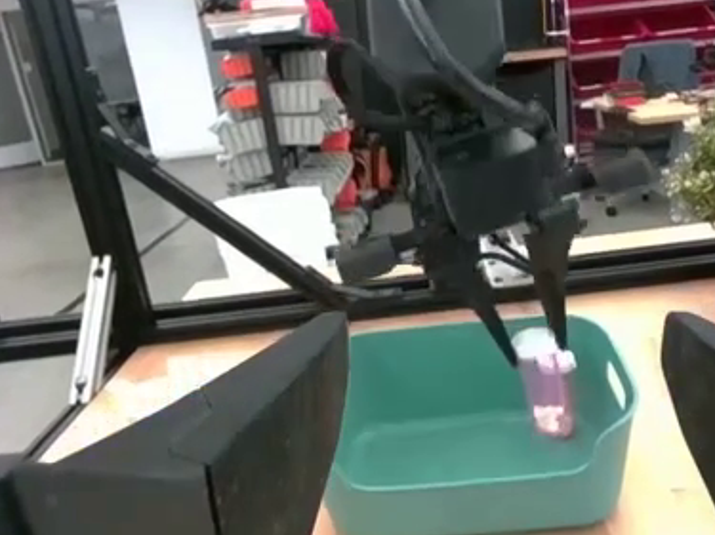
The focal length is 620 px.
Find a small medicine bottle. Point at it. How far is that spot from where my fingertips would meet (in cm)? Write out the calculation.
Where the fingertips would meet: at (505, 334), depth ~ 10.9 cm
Small medicine bottle: at (551, 389), depth ~ 42.7 cm
Ahead = object depth - fingertip depth = 42.7 - 10.9 = 31.8 cm
Right of the fingertips ~ 6.3 cm
Down from the fingertips ~ 9.2 cm
Straight-line distance = sqrt(ahead**2 + right**2 + down**2) = sqrt(31.8**2 + 6.3**2 + 9.2**2) = 33.7 cm
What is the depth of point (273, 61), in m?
2.63
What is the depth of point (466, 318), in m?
0.65
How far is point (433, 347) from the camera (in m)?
0.46
